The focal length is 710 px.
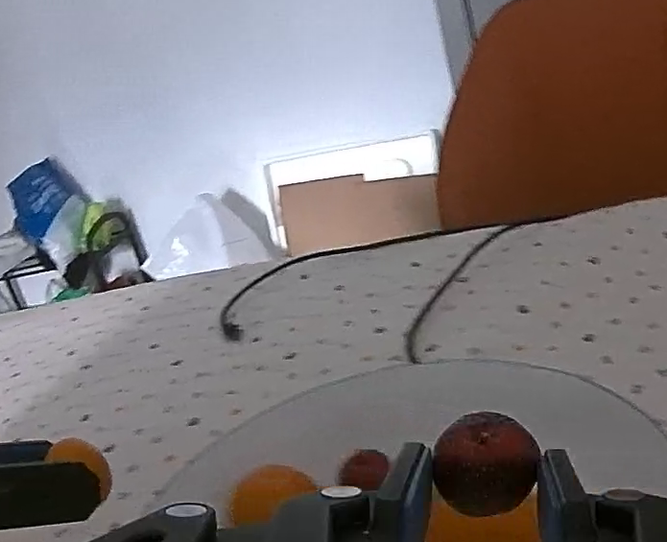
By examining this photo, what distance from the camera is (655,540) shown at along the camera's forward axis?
0.076 meters

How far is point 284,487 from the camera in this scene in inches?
10.52

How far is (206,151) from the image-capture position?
6.376 feet

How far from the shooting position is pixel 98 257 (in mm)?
1980

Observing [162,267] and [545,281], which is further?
[162,267]

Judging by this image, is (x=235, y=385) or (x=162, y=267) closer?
(x=235, y=385)

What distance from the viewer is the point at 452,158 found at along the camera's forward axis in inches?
25.84

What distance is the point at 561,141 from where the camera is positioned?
2.107ft

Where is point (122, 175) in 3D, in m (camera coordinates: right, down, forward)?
(-0.635, -0.281, 2.056)

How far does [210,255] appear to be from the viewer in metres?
1.764

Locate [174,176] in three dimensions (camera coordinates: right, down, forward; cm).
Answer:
(-46.1, -26.7, 200.3)

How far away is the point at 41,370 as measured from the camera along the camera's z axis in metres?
0.537

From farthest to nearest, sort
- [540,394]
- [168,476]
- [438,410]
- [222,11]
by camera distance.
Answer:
[222,11] → [168,476] → [438,410] → [540,394]

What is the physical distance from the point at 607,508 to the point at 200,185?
1966 mm

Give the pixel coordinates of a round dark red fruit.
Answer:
(487, 461)

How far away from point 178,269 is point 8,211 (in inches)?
33.62

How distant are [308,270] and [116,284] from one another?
1.596 meters

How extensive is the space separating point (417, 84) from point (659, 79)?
3.645ft
